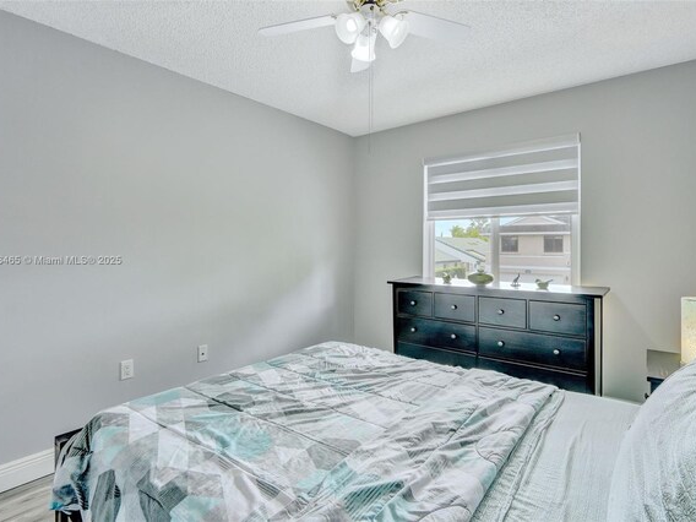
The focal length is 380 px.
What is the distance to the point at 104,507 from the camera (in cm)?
117

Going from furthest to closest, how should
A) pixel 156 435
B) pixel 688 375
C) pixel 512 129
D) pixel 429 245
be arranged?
1. pixel 429 245
2. pixel 512 129
3. pixel 156 435
4. pixel 688 375

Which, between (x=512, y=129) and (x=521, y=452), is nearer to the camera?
(x=521, y=452)

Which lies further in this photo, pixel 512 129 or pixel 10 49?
pixel 512 129

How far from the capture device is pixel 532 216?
3.21 m

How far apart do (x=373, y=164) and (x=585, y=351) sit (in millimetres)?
2702

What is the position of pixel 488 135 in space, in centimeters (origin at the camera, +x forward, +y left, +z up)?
(338, -125, 112)

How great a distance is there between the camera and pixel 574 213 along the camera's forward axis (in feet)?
9.85

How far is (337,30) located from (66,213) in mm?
1875

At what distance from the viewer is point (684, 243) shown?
256 centimetres

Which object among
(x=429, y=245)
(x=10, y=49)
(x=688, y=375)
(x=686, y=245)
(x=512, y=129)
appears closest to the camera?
(x=688, y=375)

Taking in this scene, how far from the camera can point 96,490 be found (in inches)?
47.6

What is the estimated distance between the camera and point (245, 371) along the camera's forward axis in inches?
75.0

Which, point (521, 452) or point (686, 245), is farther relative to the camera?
point (686, 245)

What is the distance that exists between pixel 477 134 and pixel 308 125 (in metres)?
1.61

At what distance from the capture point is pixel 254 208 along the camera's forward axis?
131 inches

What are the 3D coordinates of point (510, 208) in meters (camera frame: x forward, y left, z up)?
(3.27, -1.40, 0.45)

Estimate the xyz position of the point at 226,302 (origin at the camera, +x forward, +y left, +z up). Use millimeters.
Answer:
(3135, 987, -333)

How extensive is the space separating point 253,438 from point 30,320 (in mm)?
1748

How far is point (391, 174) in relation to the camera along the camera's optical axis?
405 centimetres

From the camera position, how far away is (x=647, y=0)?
194 centimetres

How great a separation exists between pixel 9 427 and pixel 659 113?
448 cm

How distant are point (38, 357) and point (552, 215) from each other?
144 inches
